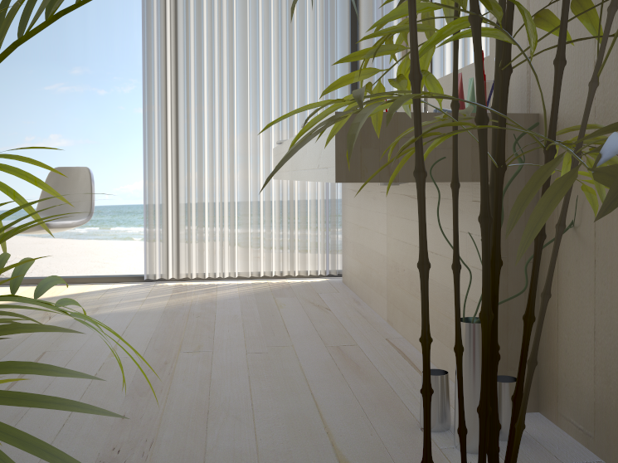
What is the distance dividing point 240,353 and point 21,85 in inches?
498

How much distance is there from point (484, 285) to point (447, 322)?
4.98ft

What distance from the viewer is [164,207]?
4.23 meters

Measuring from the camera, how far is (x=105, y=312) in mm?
3403

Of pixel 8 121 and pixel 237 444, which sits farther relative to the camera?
pixel 8 121

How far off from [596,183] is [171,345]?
2115 millimetres

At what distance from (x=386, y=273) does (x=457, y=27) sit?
2.38 m

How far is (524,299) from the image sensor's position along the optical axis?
6.19 ft

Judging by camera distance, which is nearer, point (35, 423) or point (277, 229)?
point (35, 423)

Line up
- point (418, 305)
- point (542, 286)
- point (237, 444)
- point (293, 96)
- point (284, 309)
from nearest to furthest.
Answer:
1. point (237, 444)
2. point (542, 286)
3. point (418, 305)
4. point (284, 309)
5. point (293, 96)

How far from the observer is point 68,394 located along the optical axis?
84.0 inches

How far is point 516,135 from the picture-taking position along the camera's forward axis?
1854mm

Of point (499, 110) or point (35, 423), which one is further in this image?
point (35, 423)

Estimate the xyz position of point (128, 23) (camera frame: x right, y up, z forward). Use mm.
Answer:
(-3490, 4013, 14117)

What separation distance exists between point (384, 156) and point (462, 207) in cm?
37

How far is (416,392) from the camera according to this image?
2.10 m

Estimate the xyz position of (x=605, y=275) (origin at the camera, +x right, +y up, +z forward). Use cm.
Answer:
(63, -9, 155)

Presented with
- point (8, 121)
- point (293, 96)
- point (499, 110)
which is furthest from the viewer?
point (8, 121)

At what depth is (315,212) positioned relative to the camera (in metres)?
4.31

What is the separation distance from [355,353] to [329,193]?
1909mm

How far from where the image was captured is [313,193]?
4322 millimetres

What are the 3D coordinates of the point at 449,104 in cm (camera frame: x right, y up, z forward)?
(51, 46, 261)

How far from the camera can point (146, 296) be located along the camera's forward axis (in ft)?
12.6
